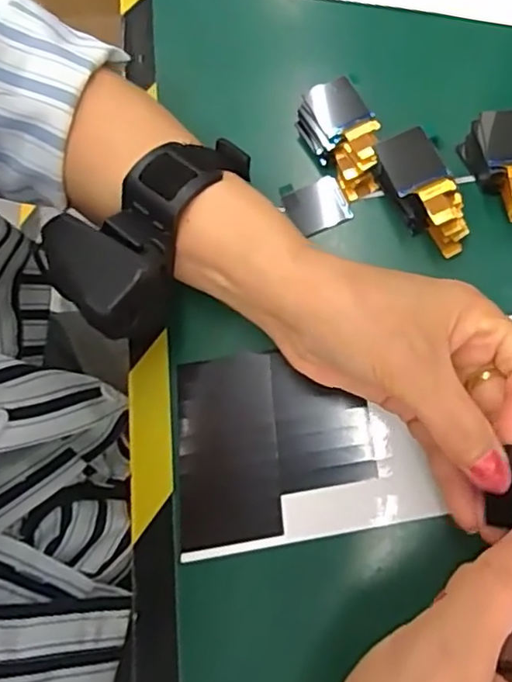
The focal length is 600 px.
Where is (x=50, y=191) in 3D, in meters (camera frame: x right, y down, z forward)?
(-0.097, -0.077, 0.309)

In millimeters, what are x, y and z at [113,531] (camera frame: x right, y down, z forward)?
(-73, 99, 398)

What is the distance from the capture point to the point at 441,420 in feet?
0.722

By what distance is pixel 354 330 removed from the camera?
0.751ft

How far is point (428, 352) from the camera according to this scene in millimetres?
220

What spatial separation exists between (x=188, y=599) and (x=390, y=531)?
0.090m

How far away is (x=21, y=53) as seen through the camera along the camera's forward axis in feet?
0.934

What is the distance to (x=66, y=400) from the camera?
33.6 centimetres

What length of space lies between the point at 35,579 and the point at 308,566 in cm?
14.5

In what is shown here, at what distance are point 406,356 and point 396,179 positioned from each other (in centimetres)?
11.0

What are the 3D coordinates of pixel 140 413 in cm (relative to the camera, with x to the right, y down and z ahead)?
(-5.1, 2.9, 32.1)

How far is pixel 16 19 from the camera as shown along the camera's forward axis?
287 mm

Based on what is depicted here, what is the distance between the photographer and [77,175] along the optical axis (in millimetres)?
298

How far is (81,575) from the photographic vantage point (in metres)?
0.375

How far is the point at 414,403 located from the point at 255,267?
84mm

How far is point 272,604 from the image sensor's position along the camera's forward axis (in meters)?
0.292

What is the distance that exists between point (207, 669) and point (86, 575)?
0.107 meters

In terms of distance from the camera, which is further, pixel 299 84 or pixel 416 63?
pixel 299 84

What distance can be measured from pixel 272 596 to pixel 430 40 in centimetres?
31.8
